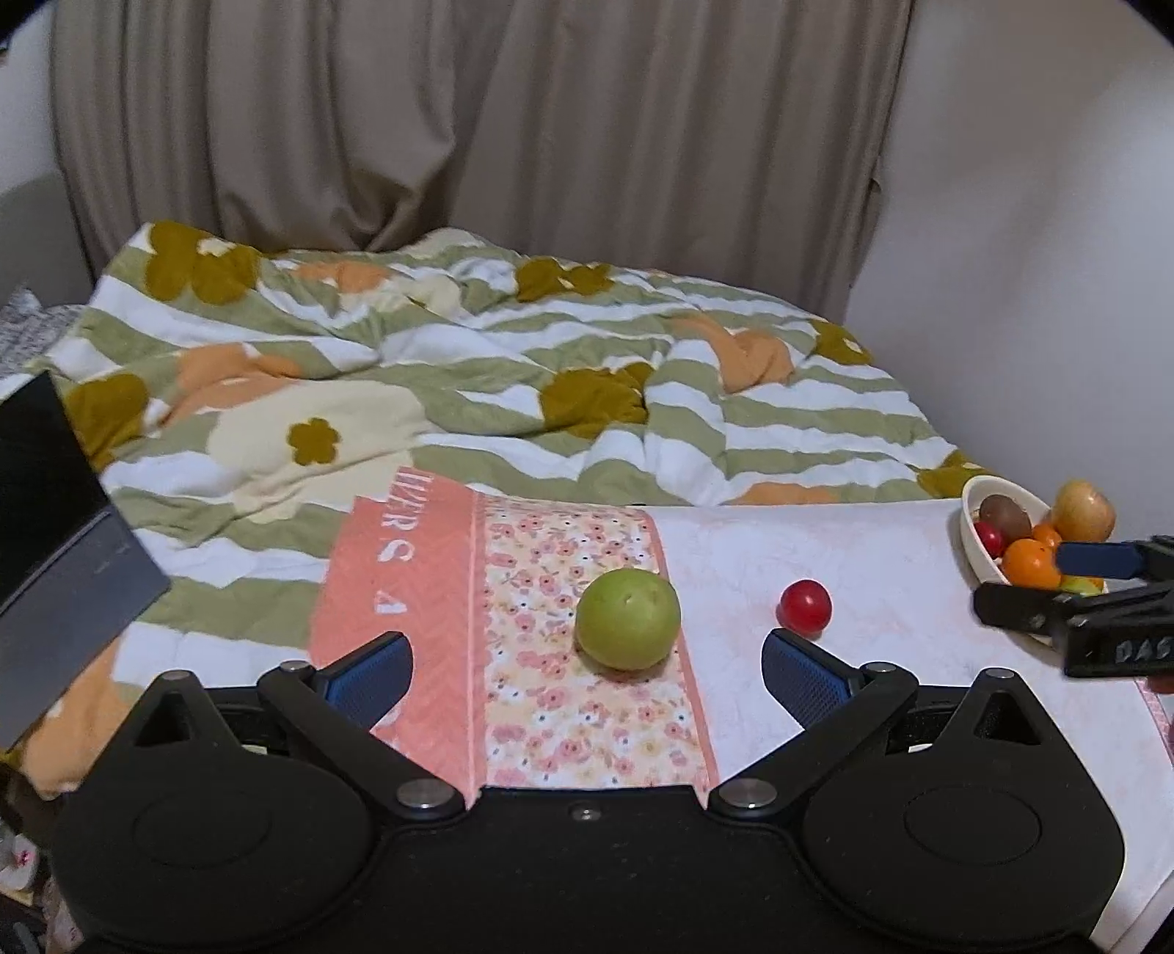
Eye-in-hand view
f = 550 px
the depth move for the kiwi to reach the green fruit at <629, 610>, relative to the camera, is closer
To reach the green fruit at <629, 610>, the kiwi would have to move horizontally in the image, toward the left.
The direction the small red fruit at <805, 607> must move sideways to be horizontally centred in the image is left.
